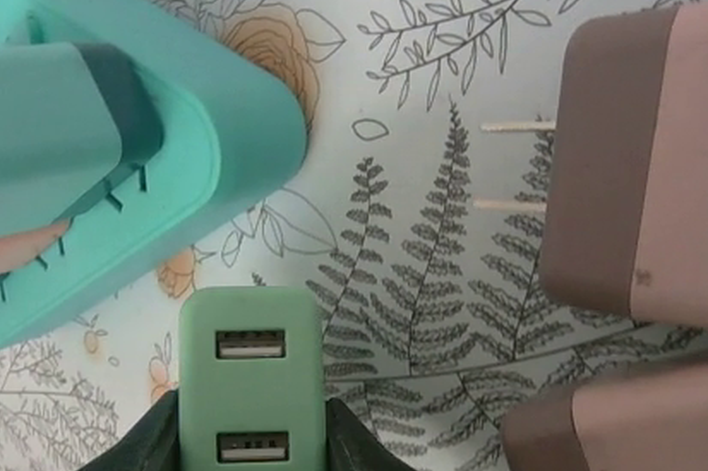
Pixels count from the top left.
Would panning the wrist camera slightly left bring the triangular block @ x=141, y=173 nearer the image centre? Return JSON. Answer: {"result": "yes"}
In pixel coordinates with the origin at the top-left and y increasing downward, which has the smaller y value: the plug @ x=251, y=345 or the triangular block @ x=141, y=173? Return JSON. Answer: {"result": "the triangular block"}
Which side of the plug @ x=251, y=345, right or left in the image, would need padding to protect it from a sideways knock against the triangular block @ x=141, y=173? Return JSON. Answer: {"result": "left"}
